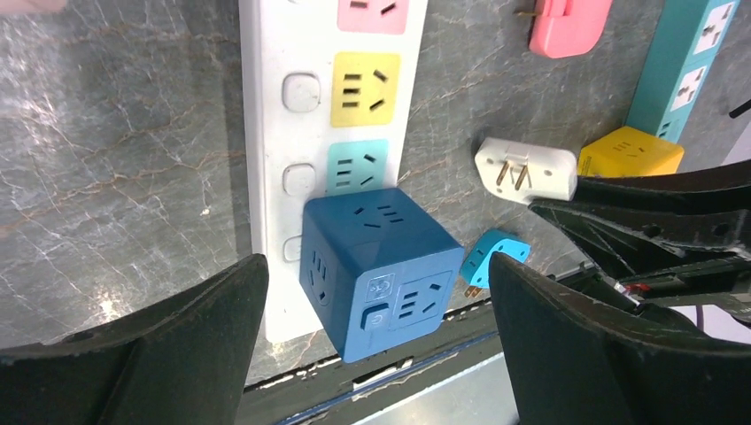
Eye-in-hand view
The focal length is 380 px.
**Question:** If the gripper's shell got scuffed by the yellow cube seen at (x=630, y=154), which side, left or right in the camera's view, would the scuff most likely be on?
**Answer:** right

**Question:** Someone behind the camera has a finger on the blue cube seen at (x=382, y=256). Should I tell them to slide it right or left to reach the yellow cube seen at (x=630, y=154)?
**Answer:** right

**Question:** If pixel rows were numbered from the bottom of the photo upward, which of the white plug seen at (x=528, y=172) or the blue cube seen at (x=382, y=256) would sit on a lower-numbered row?
**Answer:** the blue cube

**Question:** If this picture were rotated 90 degrees clockwise, which of the blue cube seen at (x=382, y=256) or the white plug would be further left?
**Answer:** the blue cube

**Question:** Which way should the white plug slide to reach the nearer side edge of the photo, right or left?
**Answer:** right

**Question:** To make more packing room between the gripper and the white plug, which direction should the white plug be pushed, as seen from the camera, left or right?
**Answer:** right

